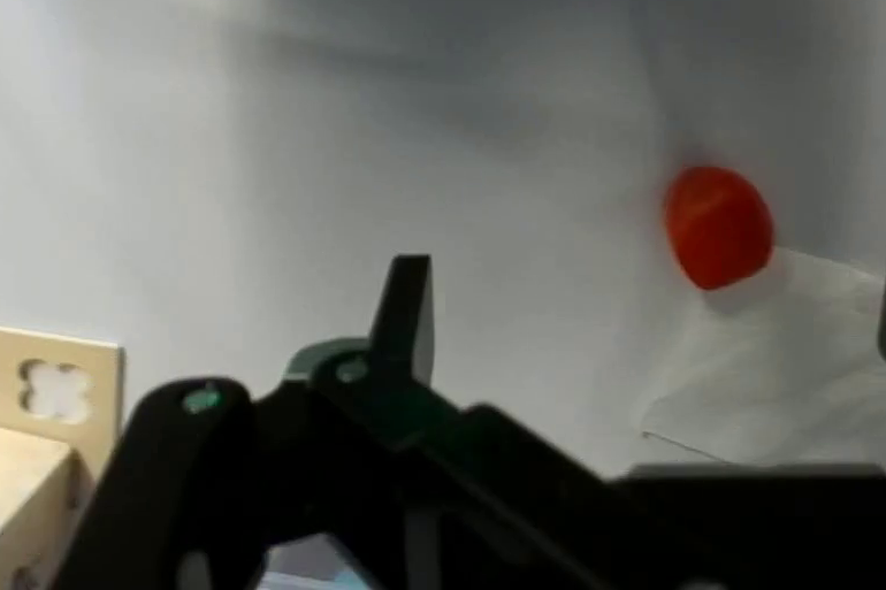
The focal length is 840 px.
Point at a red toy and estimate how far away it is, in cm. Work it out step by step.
Position in the image: (718, 228)
Edges: (703, 165), (733, 284)
Size in the image = √((733 − 703)² + (284 − 165)²) = 123 px
Physical size ≈ 6.1 cm
Distance from the camera = focal length × physical size ÷ size in the image = 840 × 6.1 ÷ 123 = 41.7 cm
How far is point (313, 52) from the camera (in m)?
0.419
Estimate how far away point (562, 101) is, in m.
0.421
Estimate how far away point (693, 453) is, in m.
0.478
